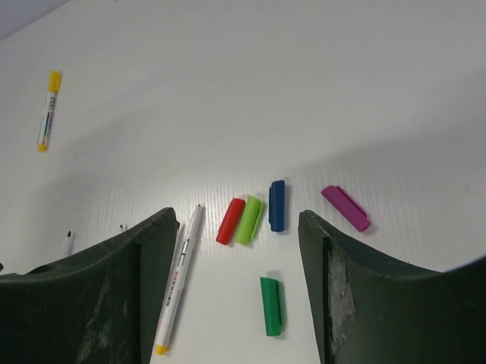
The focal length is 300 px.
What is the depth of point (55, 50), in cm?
50.3
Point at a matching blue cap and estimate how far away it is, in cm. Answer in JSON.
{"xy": [277, 205], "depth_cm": 24.4}
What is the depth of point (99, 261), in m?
0.085
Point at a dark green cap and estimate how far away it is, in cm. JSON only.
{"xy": [272, 305], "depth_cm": 22.1}
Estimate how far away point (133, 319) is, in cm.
9.7
